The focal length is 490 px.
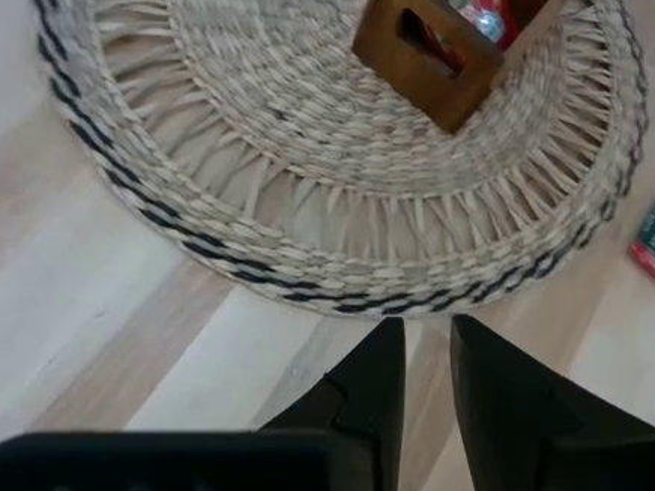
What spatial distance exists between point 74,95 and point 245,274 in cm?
12.2

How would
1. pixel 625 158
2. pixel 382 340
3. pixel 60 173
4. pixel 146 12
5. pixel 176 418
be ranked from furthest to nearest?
pixel 625 158, pixel 146 12, pixel 60 173, pixel 176 418, pixel 382 340

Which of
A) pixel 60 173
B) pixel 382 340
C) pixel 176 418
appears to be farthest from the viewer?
pixel 60 173

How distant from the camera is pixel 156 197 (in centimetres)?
24.7

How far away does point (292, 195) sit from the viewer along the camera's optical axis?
259 mm

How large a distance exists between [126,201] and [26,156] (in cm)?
5.1

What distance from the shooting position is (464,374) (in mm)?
87

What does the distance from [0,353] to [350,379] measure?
0.682 feet

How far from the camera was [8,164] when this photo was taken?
9.68 inches

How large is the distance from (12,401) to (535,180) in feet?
0.95

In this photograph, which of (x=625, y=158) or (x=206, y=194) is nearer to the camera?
(x=206, y=194)

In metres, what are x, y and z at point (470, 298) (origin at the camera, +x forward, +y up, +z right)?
(0.258, -0.029, 0.078)

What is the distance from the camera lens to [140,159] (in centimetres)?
25.1

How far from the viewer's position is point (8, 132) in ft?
0.82

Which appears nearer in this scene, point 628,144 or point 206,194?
point 206,194

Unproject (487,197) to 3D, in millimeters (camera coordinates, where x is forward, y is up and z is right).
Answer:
(277, 28, 94)

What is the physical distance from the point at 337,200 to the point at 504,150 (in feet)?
0.36

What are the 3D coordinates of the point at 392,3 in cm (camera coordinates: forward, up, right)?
(24.4, 12.2, 3.3)

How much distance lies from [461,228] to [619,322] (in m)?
0.11

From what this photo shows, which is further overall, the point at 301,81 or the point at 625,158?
the point at 625,158

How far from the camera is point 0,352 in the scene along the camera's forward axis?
0.22 metres

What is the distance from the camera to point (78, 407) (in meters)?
0.22

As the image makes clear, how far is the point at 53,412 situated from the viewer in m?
0.22
